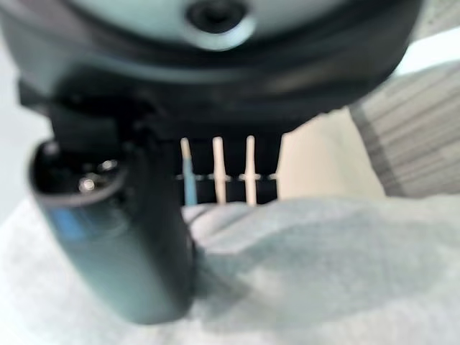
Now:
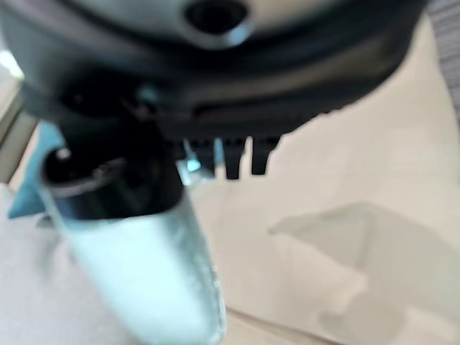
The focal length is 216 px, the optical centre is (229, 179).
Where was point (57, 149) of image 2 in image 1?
on the gripper
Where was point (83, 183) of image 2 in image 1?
on the gripper
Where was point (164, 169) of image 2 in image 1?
on the gripper
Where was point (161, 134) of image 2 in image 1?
on the gripper
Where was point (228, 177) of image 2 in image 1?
on the gripper
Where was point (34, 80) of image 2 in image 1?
on the gripper
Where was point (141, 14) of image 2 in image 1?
on the gripper
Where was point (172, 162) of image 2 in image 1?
on the gripper
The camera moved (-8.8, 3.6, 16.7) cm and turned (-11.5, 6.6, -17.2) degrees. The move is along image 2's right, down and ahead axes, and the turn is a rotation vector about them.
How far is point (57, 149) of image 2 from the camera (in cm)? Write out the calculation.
Match in image 1: it moves with the camera, so can't triangulate
Estimated depth ~ 6.3 cm
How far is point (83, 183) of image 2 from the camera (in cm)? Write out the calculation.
Match in image 1: it moves with the camera, so can't triangulate
Estimated depth ~ 5.7 cm
